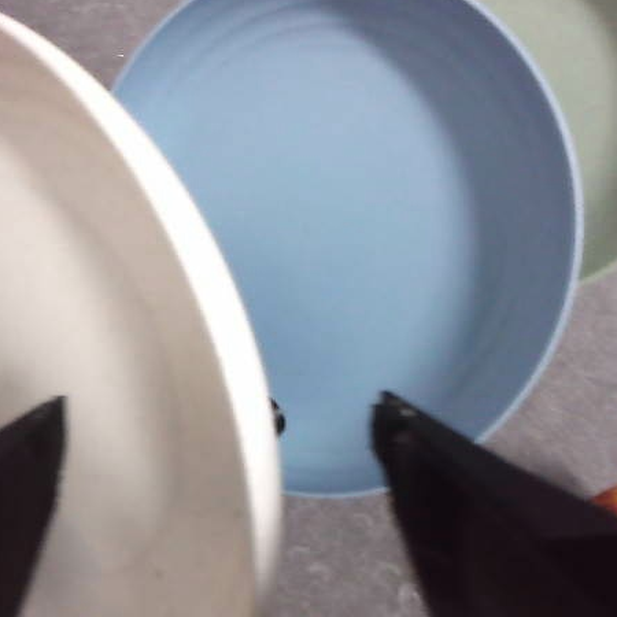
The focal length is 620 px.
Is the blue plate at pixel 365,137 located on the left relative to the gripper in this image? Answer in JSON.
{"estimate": false}
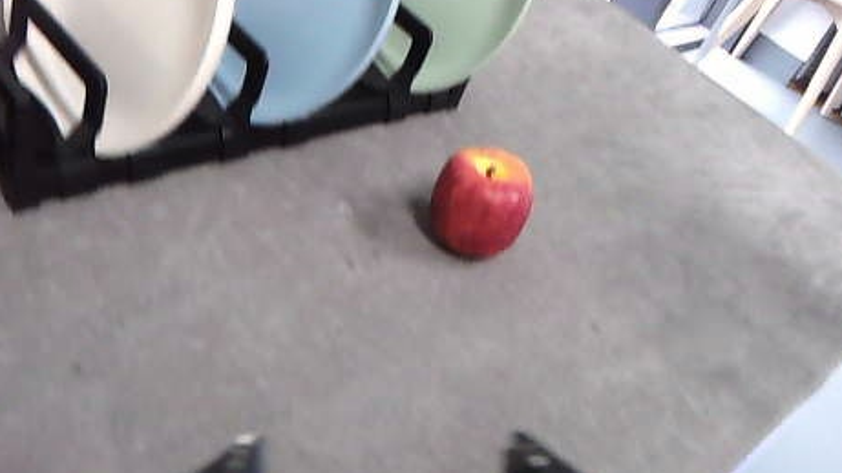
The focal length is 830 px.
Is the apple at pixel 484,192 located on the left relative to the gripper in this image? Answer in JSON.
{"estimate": false}
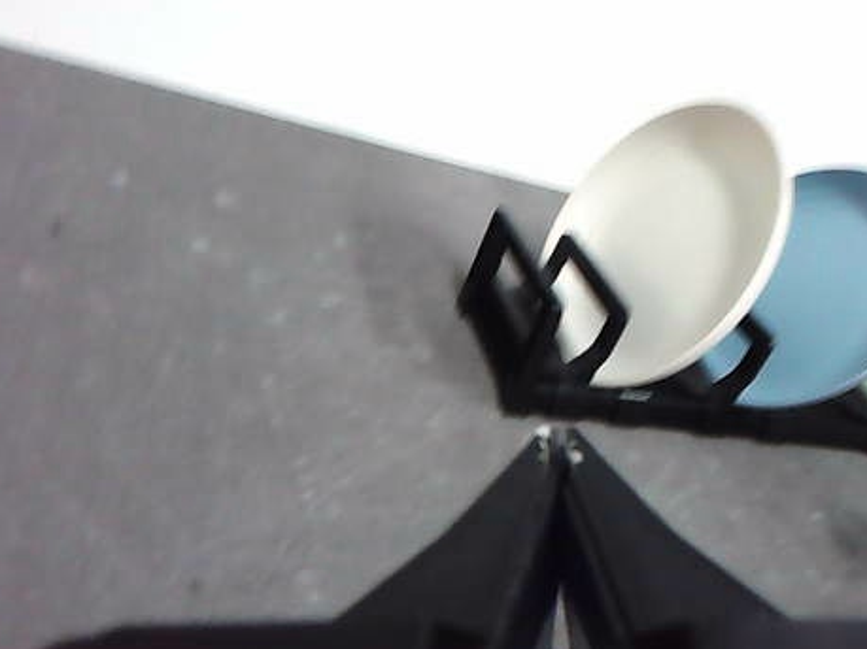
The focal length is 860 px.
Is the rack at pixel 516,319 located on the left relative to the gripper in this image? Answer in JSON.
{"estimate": true}
